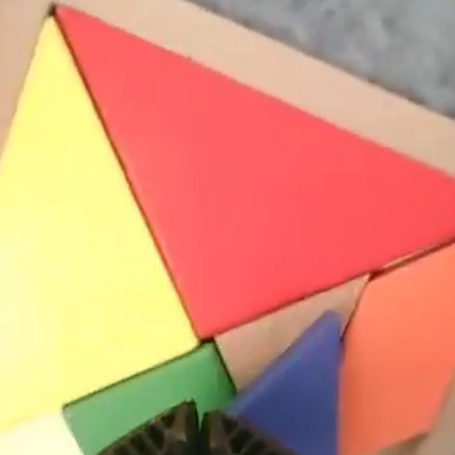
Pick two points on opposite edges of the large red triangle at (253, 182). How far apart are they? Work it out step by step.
True size ≈ 4.7 cm
Opposite edges: (192, 321), (288, 104)
Apparent size = √((288 − 192)² + (321 − 104)²) = 237 px
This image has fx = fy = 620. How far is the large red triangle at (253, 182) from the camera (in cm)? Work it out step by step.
Distance = focal length × true size / apparent size = 620 × 4.7 / 237 = 12.3 cm
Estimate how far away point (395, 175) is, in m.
0.125
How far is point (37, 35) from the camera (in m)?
0.118
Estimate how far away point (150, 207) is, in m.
0.125
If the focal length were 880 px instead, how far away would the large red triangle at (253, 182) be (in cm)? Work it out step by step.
Distance = focal length × true size / apparent size = 880 × 4.7 / 237 = 17.5 cm
